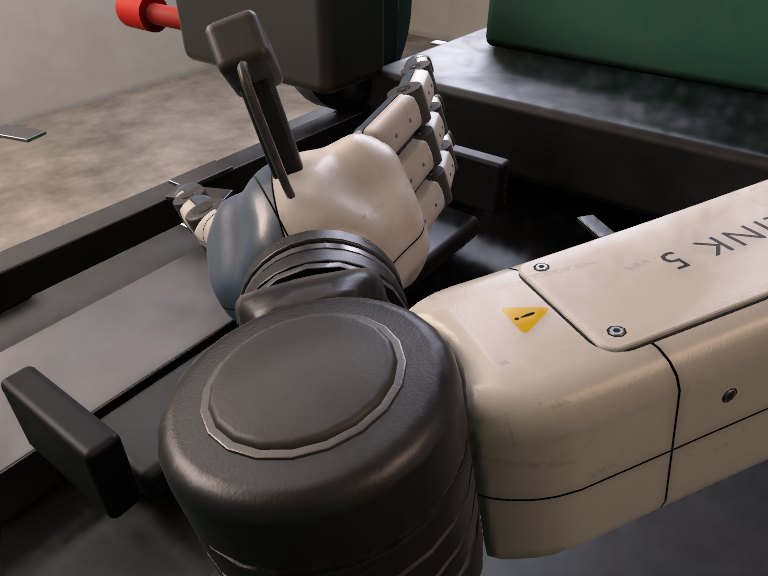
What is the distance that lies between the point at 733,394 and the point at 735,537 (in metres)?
0.253

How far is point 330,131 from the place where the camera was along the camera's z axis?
0.681 m

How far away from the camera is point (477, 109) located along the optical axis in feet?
2.049

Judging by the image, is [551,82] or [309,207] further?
[551,82]

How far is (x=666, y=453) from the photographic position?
0.478 feet

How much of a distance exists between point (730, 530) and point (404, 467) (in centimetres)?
31.3

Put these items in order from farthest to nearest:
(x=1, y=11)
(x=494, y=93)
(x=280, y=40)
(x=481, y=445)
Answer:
1. (x=1, y=11)
2. (x=494, y=93)
3. (x=280, y=40)
4. (x=481, y=445)

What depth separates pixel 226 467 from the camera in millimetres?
118

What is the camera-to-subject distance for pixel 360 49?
0.490 m

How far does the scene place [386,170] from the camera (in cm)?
24.1

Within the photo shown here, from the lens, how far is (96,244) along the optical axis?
49.5 centimetres

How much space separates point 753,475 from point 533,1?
0.558 meters

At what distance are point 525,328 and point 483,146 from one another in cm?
52.5

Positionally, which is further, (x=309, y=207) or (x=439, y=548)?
(x=309, y=207)

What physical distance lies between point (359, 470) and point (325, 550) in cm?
1.7

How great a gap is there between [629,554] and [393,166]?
24.8 cm

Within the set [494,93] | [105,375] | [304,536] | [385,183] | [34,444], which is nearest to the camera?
[304,536]

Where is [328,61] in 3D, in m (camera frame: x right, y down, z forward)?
(-0.043, -0.174, 0.467)

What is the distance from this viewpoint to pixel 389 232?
0.750ft

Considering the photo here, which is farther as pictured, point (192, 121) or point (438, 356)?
point (192, 121)

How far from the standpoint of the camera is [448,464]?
0.126 m

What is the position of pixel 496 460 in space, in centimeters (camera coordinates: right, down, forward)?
(2.5, 3.8, 13.5)

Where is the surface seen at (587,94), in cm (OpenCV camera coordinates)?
(20.7, -19.7, 61.7)
